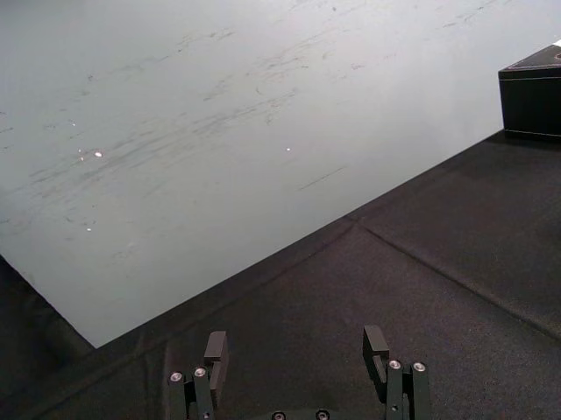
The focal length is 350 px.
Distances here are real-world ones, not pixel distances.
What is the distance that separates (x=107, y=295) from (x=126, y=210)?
173 mm

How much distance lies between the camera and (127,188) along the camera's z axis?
611 mm

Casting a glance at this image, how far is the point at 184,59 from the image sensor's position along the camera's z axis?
0.580 meters

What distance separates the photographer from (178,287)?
686 mm

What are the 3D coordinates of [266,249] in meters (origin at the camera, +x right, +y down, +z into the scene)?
(-0.036, 0.082, 0.716)

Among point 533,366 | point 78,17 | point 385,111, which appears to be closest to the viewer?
point 533,366

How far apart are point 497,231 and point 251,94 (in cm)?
44.2

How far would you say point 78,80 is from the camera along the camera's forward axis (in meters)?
0.561

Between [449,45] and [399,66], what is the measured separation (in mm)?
121

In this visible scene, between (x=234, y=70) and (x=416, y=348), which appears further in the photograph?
(x=234, y=70)

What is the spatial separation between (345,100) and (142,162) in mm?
394

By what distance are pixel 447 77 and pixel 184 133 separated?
1.804 feet

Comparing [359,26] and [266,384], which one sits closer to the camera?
[266,384]

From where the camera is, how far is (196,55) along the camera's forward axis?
58.2 cm

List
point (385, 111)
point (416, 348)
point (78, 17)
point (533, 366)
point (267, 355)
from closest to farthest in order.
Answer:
point (533, 366) → point (416, 348) → point (267, 355) → point (78, 17) → point (385, 111)

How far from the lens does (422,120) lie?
740 mm

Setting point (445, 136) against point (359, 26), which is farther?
point (445, 136)

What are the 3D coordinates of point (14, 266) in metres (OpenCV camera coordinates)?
(-0.473, 0.099, 0.605)

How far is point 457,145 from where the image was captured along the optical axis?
79.4cm

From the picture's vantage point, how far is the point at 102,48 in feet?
1.827

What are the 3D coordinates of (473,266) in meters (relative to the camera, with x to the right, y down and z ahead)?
(0.197, 0.059, 0.359)

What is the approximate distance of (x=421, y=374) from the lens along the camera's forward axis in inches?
5.24

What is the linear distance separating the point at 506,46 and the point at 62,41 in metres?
0.856
